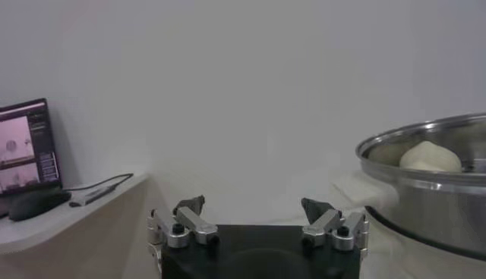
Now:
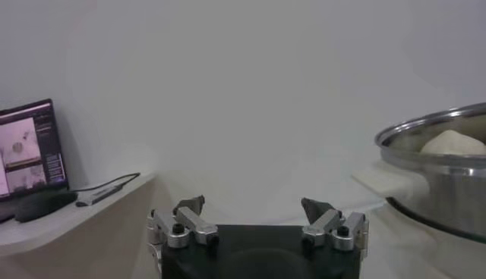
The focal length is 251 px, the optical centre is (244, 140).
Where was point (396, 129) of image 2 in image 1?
[377, 139]
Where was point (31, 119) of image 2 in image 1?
[25, 118]
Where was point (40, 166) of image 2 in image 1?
[34, 164]
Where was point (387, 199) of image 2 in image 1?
[365, 206]
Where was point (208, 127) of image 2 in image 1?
[201, 130]
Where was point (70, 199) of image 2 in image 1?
[63, 198]
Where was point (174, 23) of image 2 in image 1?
[169, 27]
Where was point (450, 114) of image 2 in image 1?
[425, 126]
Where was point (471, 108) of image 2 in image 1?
[446, 120]
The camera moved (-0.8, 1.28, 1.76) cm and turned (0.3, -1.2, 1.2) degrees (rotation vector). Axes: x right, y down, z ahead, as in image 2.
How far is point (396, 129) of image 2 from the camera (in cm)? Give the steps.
Match in image 1: (377, 139)
Lens distortion: small
Without the rotation = (377, 139) rotated by (-0.3, 1.2, -1.2) degrees = (384, 137)
Disparity in x = 384 - 396 = -12 px
Pixels from centre = 384 - 244 = 140 px
Depth = (focal length · move right - pixels from centre · move ahead) / disparity = (251 · (-0.8) - 140 · 1.76) / (-12) = (-200.8 - 246.4) / (-12) = -447.2 / (-12) = 37.3 cm
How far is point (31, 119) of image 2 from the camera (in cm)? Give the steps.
Match in image 1: (25, 118)
Lens distortion: small
Without the rotation = (25, 118) rotated by (-0.3, 1.2, -1.2) degrees = (34, 124)
Disparity in y = 124 - 119 = 5 px, too small to triangulate
Depth by eye ≈ 68.6 cm
